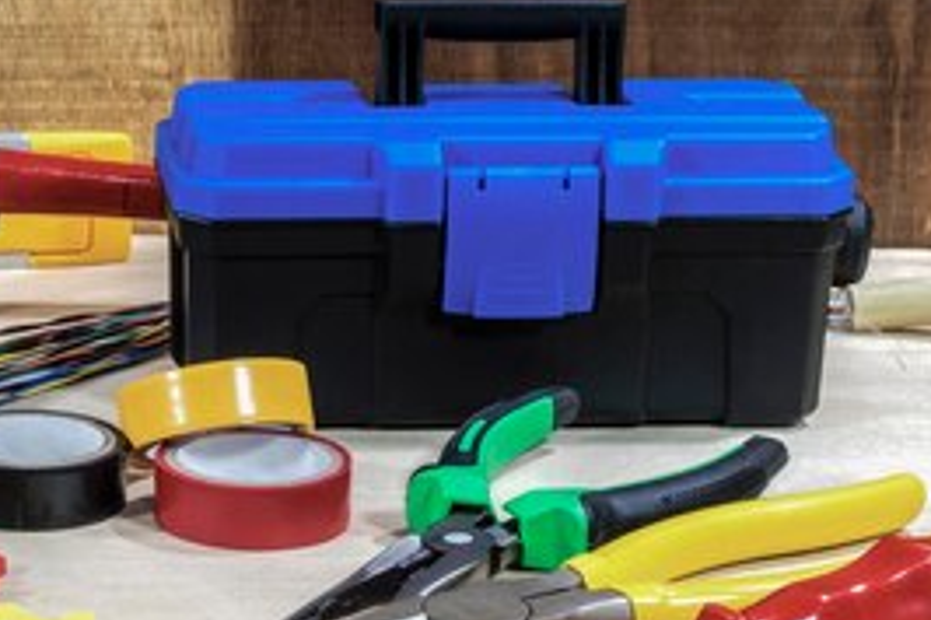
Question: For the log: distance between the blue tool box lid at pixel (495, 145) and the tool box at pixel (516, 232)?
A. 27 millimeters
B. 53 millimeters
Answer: A. 27 millimeters

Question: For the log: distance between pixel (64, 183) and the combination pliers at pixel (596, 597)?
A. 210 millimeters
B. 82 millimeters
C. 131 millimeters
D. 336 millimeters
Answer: D. 336 millimeters

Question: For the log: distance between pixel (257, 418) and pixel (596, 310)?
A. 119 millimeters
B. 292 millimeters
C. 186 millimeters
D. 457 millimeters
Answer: A. 119 millimeters

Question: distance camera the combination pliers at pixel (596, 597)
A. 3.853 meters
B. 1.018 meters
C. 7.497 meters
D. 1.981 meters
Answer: B. 1.018 meters

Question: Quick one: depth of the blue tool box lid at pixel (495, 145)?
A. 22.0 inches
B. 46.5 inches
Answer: B. 46.5 inches

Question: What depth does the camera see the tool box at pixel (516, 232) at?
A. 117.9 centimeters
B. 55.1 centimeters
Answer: A. 117.9 centimeters

